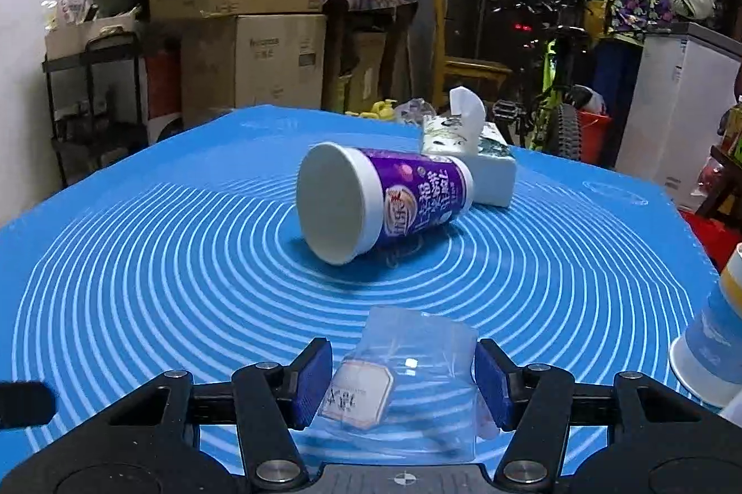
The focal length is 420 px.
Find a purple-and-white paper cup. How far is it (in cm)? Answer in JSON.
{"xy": [360, 200], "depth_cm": 24.3}
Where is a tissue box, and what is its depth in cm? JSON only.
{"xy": [491, 164], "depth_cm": 36.6}
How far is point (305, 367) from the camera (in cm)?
10.4
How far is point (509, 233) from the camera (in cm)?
34.7
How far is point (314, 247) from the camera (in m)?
0.284
